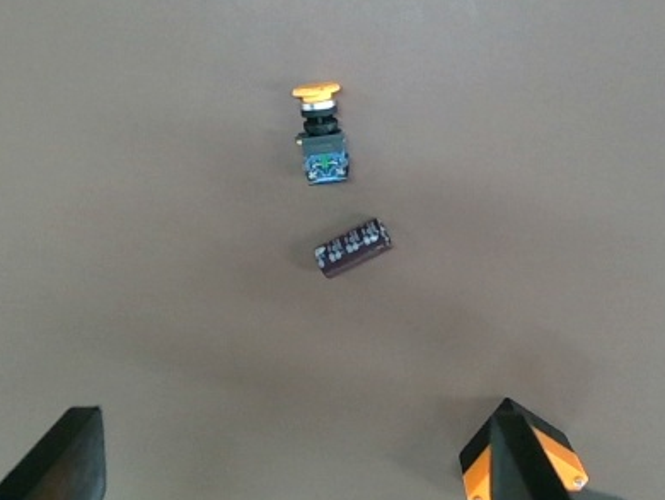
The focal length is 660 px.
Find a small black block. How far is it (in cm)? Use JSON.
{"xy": [355, 246], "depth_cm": 55.6}
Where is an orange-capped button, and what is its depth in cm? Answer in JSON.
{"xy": [323, 142], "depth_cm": 53.5}
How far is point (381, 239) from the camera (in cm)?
55.7
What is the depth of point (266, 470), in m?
0.632
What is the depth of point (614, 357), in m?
0.594
